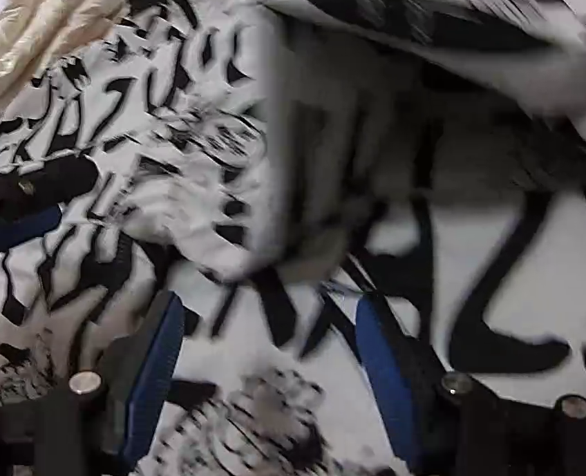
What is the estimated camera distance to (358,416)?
0.145 metres

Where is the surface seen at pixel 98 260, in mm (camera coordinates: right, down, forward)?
(-124, 17, 252)

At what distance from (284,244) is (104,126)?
0.843 feet

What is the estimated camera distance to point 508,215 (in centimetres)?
16.2

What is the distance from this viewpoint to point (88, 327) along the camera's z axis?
20.2cm

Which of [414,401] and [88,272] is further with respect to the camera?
[88,272]

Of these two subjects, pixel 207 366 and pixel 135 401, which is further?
pixel 207 366

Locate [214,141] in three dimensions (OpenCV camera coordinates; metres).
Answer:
(-0.052, -0.063, 0.271)

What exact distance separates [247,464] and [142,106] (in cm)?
31.3

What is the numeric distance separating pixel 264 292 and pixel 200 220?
0.184 feet

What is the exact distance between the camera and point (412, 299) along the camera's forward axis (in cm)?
16.6

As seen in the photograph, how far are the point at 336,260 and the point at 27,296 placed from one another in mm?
229

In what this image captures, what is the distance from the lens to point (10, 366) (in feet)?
0.725

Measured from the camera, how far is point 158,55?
38.0 centimetres

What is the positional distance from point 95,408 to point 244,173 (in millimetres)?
179

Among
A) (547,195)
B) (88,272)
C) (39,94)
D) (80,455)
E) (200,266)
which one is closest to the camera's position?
(80,455)

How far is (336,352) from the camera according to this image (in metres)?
0.163

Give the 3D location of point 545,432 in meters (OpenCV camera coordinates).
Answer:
(0.052, 0.041, 0.069)

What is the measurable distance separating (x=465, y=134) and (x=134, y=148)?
0.814ft

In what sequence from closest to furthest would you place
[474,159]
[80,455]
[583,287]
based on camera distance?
1. [80,455]
2. [583,287]
3. [474,159]

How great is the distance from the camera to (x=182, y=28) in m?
0.406

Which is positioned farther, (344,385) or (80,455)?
(344,385)

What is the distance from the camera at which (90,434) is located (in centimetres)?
6.8
